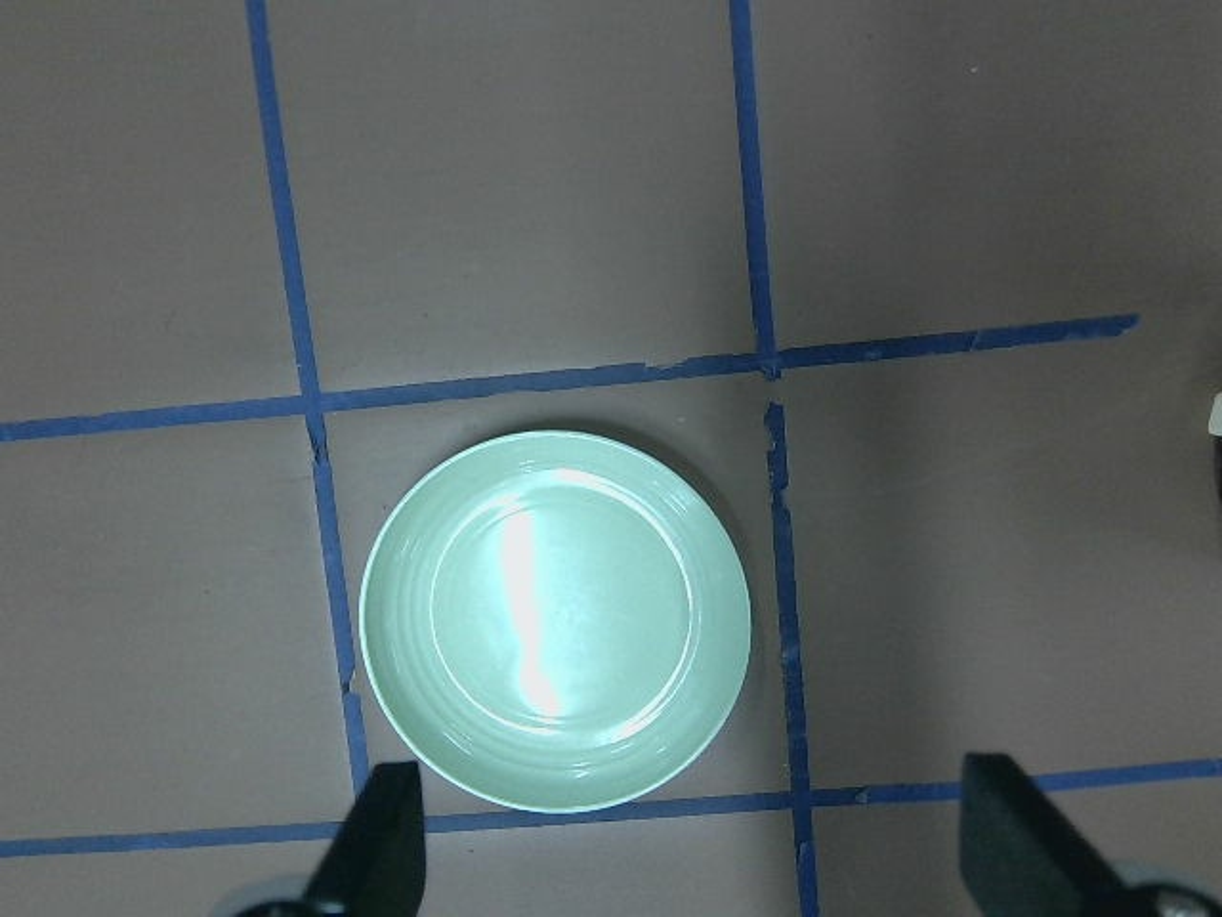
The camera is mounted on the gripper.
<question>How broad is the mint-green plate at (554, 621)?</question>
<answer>8.2 inches.</answer>
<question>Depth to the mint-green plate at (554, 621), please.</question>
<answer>18.9 inches.</answer>
